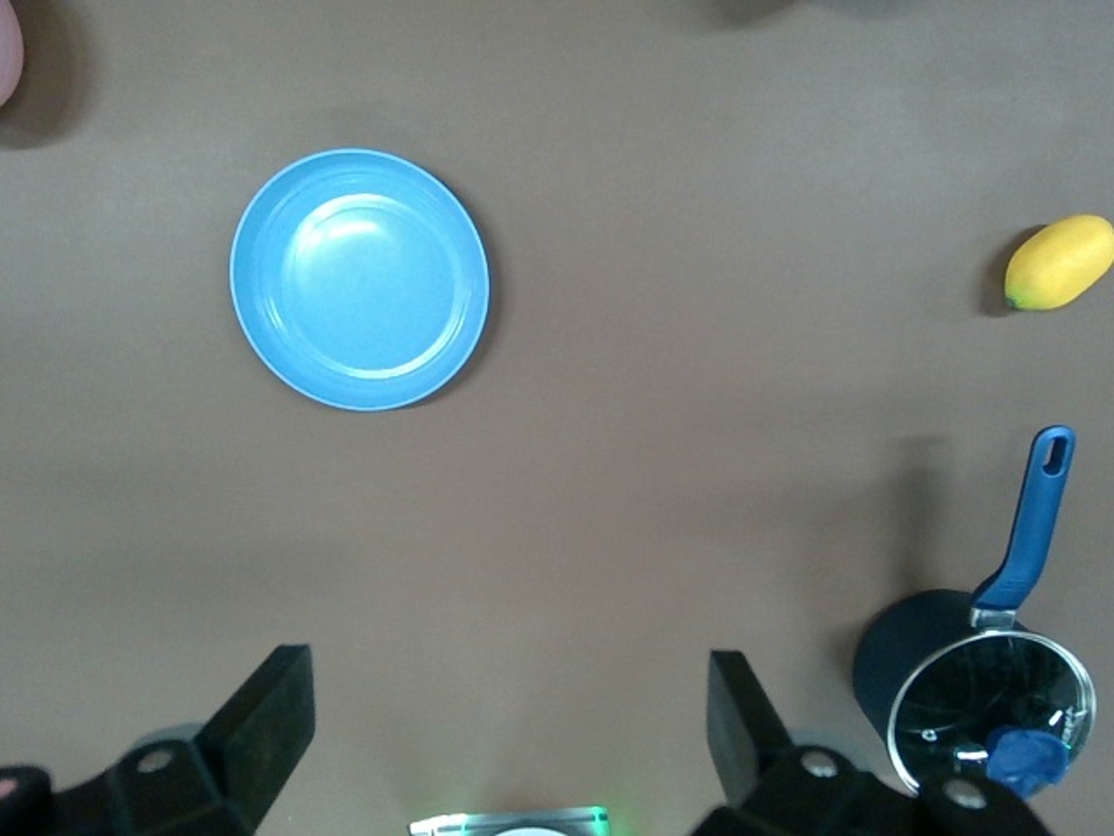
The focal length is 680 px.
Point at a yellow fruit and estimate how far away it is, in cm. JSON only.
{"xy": [1069, 253], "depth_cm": 50.6}
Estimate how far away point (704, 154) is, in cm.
52.6
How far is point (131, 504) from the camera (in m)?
0.580
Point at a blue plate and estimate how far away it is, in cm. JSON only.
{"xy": [361, 288], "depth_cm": 54.0}
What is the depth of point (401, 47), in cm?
50.4
